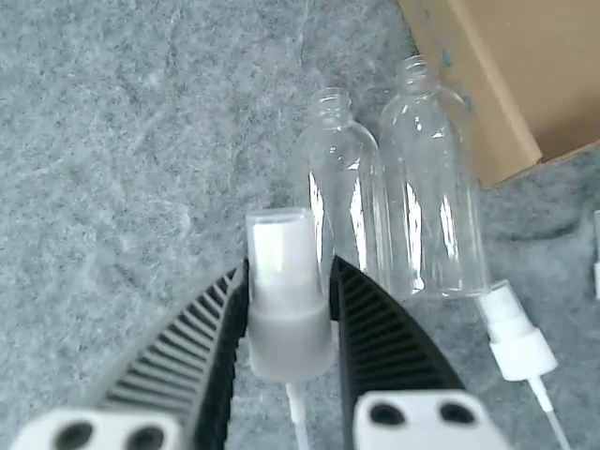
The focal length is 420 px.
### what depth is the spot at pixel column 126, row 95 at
9.0 inches

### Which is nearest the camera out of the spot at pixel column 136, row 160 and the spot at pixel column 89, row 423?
the spot at pixel column 89, row 423

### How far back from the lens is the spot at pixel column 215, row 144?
8.6 inches

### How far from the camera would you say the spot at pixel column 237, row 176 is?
8.4 inches

